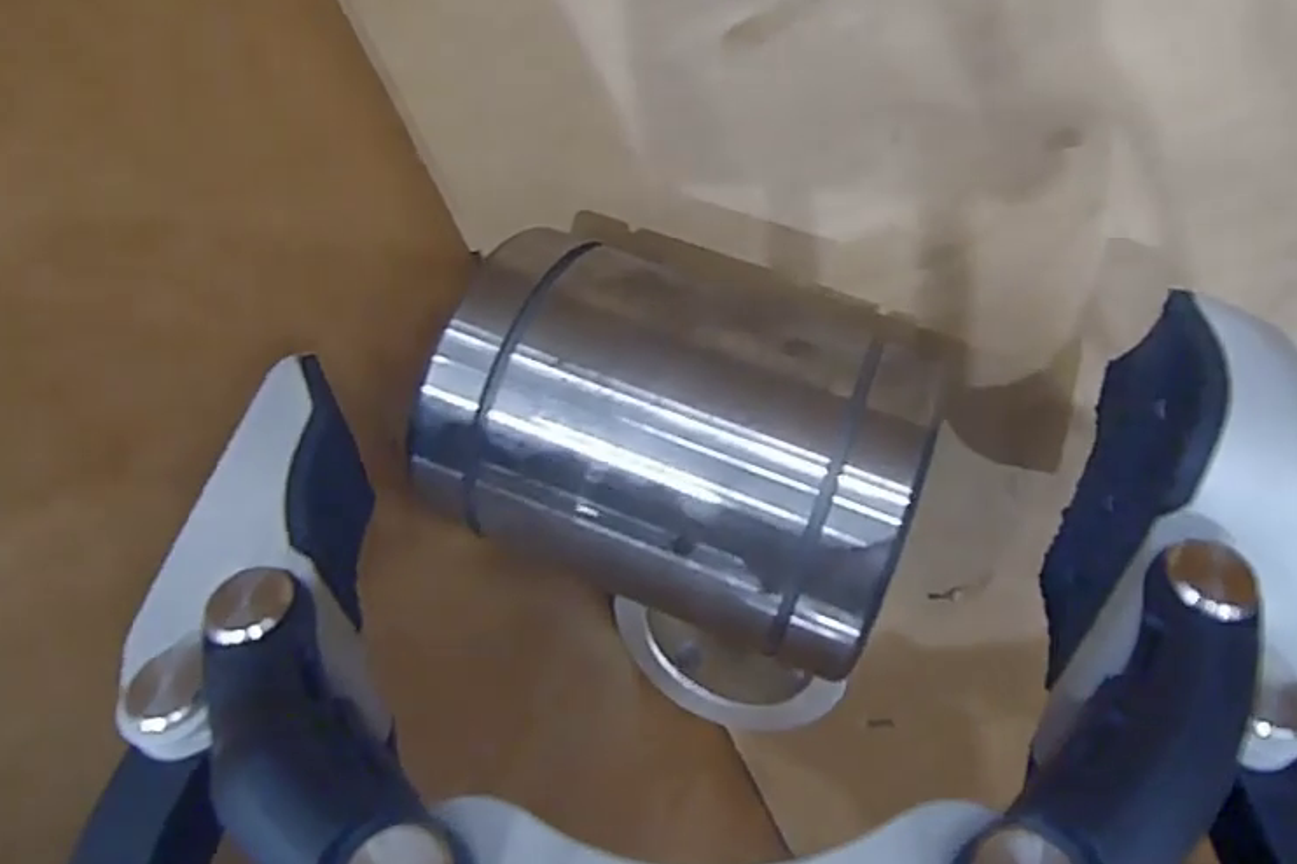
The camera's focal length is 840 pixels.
The breadth of the metal cylinder at (726,448) is about 48 mm.
The object referred to as the metal cylinder at (726,448) is roughly 67 mm long.
The estimated depth of the metal cylinder at (726,448) from the camera is 107 mm.
